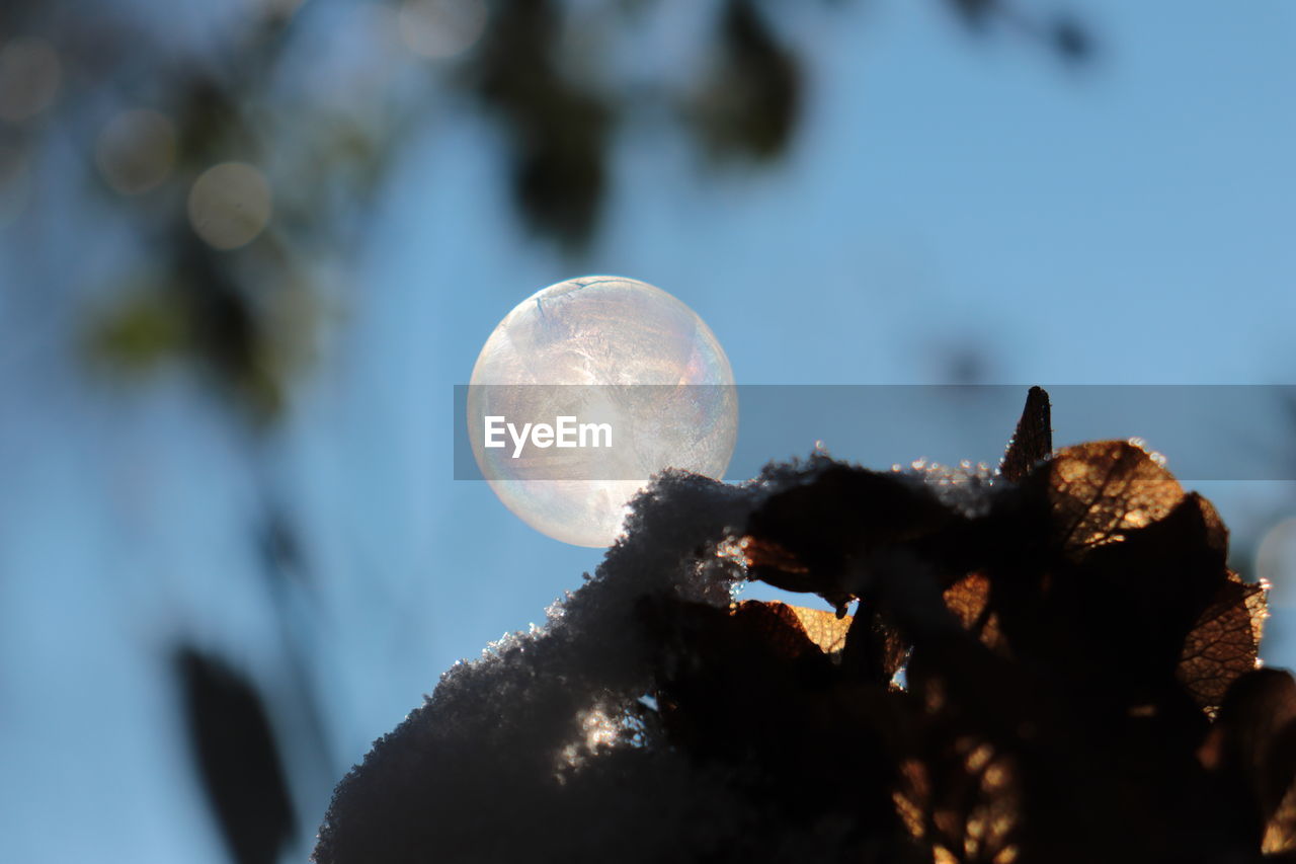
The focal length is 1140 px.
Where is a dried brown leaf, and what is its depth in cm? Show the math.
Location: (1107, 493)
Edge pixels: (1053, 509), (1171, 475)
Size in the image = sqrt((1171 - 1053)^2 + (509 - 475)^2) = 123 px
Physical size ≈ 1.6 cm
Depth = focal length * physical size / size in the image = 1140 * 1.6 / 123 = 14.8 cm
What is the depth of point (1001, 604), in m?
0.145
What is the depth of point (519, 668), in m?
0.155
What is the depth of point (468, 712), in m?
0.154
